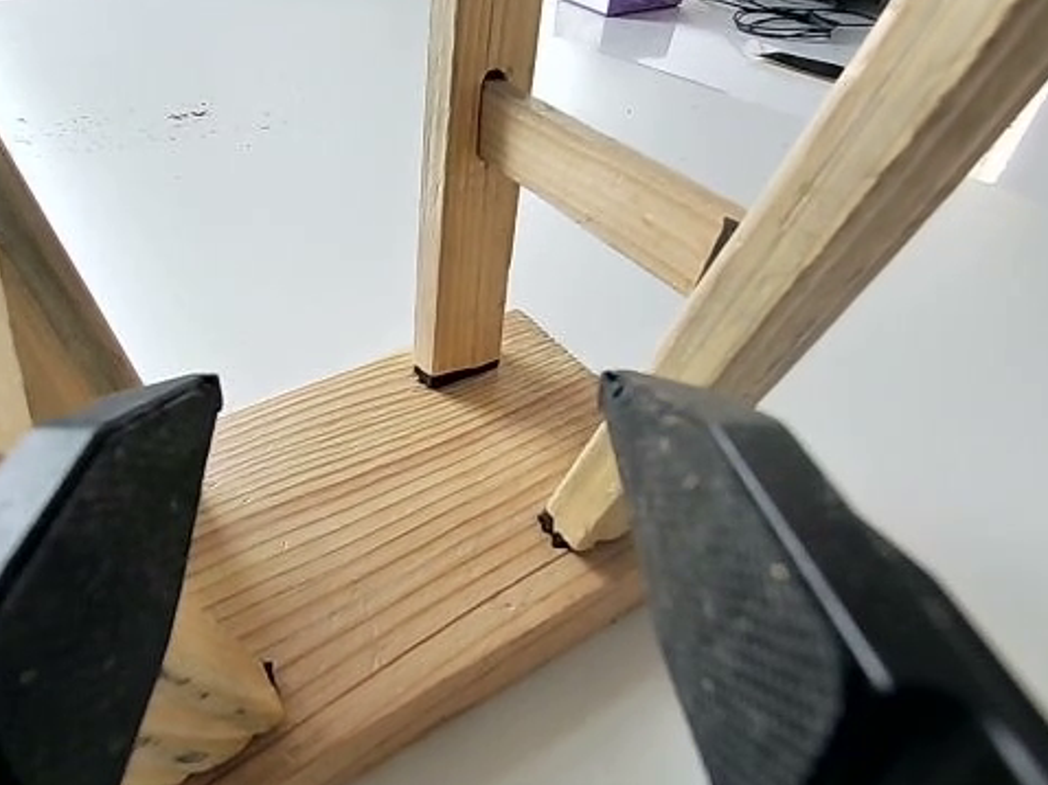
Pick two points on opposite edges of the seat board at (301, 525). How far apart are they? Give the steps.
Physical size ≈ 13.2 cm
Edge pixels: (232, 413), (428, 731)
Apparent size = √((428 - 232)² + (731 - 413)²) = 374 px
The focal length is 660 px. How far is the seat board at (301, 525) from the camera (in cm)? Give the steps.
Depth = focal length · physical size / apparent size = 660 · 13.2 / 374 = 23.3 cm
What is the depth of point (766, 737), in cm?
6.2
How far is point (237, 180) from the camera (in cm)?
45.9
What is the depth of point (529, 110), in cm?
19.1
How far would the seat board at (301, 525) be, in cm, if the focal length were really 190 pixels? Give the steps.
Depth = focal length · physical size / apparent size = 190 · 13.2 / 374 = 6.7 cm
